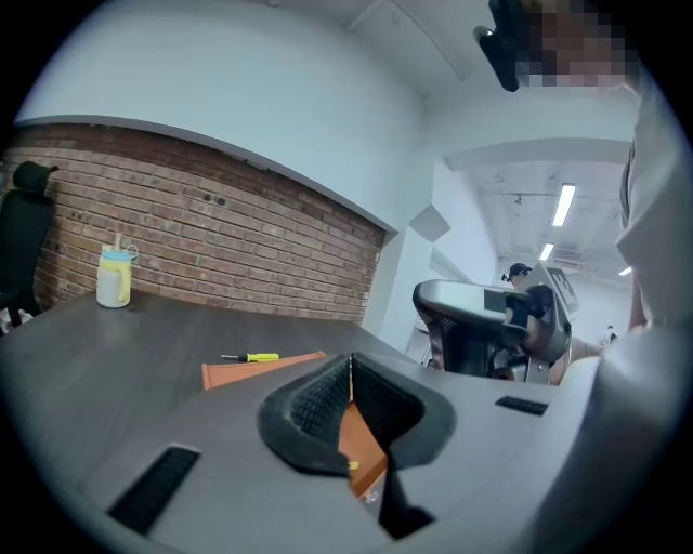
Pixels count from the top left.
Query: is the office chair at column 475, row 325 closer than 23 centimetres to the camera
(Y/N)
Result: Y
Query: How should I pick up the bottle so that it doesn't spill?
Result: Grip it firmly around the body and keep it upright as you lift it.
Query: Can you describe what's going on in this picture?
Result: This is a wide fisheye view over the jaws of a gripper in a bright indoor workspace. An orange tray-like item with a slim yellow and black tool sits ahead, with a drink bottle and a black chair further off to the left. On the right there is another grey and black device, and people are partly visible.
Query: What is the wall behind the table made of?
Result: Its lower part is reddish-brown brick, with a plain white surface above.
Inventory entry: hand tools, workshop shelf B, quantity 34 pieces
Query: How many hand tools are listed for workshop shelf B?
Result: The entry lists 34 pieces.
